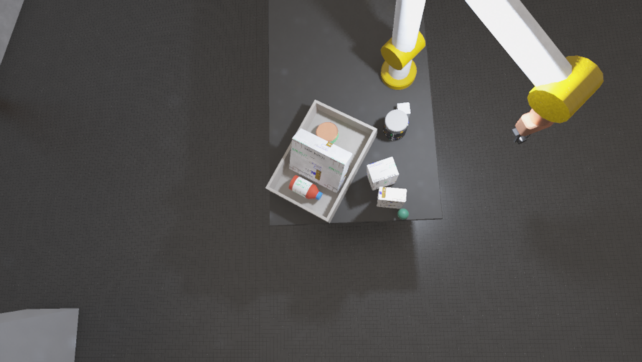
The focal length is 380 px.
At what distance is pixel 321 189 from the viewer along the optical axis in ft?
4.684

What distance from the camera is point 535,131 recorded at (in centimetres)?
103.5

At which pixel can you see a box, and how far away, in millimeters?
(382, 173), 1253 millimeters

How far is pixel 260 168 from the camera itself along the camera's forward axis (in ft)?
6.990

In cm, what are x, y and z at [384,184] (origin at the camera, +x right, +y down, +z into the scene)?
(22.8, 1.5, 136.3)

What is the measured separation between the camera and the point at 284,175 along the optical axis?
1455mm

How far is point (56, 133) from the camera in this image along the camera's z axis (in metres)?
2.330

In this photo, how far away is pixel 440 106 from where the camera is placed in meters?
2.074

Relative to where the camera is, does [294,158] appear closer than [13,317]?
Yes

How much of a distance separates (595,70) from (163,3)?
8.001 feet

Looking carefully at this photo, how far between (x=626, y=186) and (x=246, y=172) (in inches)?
77.53

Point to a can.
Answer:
(328, 132)

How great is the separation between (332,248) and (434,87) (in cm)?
105.1

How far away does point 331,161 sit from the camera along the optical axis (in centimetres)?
127.8

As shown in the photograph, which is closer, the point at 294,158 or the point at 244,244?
the point at 294,158

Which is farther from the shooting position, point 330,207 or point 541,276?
point 541,276

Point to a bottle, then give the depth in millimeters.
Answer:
(305, 188), 1375 millimeters

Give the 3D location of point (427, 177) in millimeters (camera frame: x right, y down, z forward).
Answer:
(392, -14, 1392)

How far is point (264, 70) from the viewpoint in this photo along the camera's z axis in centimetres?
224.1

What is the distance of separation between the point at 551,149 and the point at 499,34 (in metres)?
1.402
